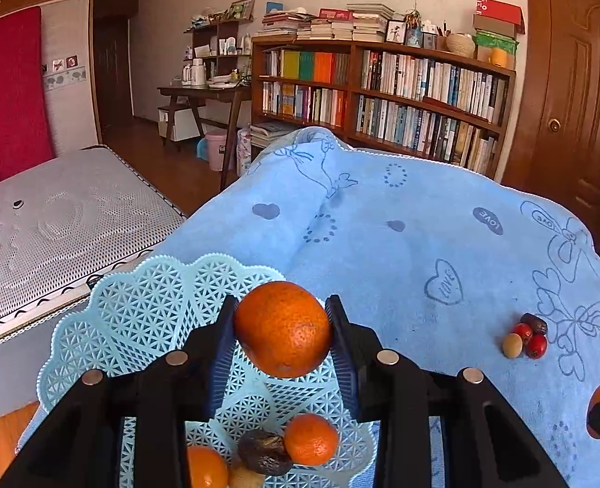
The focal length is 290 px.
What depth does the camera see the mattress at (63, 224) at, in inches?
35.8

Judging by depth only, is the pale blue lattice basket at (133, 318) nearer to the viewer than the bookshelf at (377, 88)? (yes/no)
yes

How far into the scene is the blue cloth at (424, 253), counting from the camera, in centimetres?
37.3

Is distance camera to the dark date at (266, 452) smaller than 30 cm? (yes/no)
yes

